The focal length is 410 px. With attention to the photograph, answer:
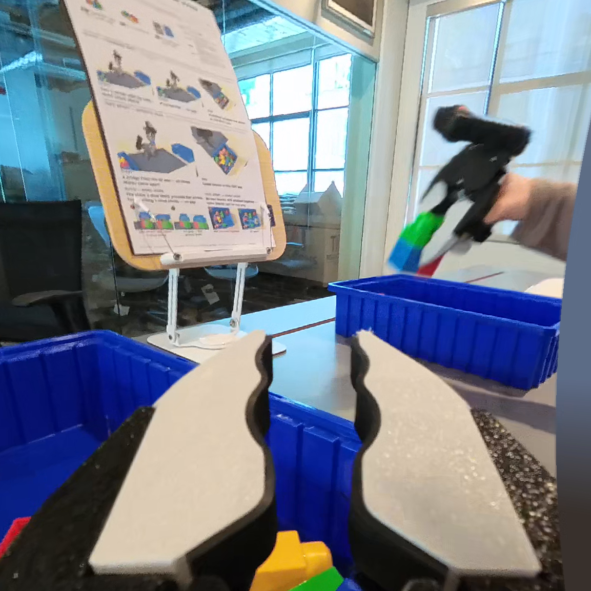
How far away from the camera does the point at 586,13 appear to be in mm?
3709

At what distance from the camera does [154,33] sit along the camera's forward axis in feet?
2.375

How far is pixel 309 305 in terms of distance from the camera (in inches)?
43.24

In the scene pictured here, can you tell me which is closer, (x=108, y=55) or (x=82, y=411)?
(x=82, y=411)

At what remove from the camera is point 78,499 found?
0.069m

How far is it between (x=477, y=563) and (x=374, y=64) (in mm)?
5126

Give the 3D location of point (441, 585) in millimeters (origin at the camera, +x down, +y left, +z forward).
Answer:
(44, -22, 55)

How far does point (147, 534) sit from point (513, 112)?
15.821 feet

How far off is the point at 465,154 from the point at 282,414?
1.357ft

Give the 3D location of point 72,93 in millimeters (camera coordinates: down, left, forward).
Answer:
(-1613, 1849, 3878)

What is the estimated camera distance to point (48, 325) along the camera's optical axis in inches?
64.19

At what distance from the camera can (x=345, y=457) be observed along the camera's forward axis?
26.6 cm

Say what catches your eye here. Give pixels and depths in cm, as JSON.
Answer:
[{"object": "green block", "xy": [424, 227], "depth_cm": 54.9}, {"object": "blue block", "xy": [406, 253], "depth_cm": 55.9}]

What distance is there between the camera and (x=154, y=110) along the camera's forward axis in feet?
2.224

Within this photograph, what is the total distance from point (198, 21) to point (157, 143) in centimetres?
28.5

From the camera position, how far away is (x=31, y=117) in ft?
11.998
